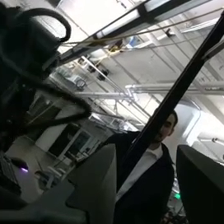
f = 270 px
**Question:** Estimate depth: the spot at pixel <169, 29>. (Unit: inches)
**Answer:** about 134.8 inches

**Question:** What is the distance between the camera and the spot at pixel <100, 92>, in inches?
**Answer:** about 233.7 inches

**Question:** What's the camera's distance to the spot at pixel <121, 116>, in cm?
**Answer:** about 593.1 centimetres

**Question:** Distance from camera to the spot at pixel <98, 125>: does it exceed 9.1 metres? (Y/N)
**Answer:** N

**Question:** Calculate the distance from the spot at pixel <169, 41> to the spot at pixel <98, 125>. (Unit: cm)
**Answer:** about 256.4 centimetres

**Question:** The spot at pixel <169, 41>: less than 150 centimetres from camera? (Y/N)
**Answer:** N

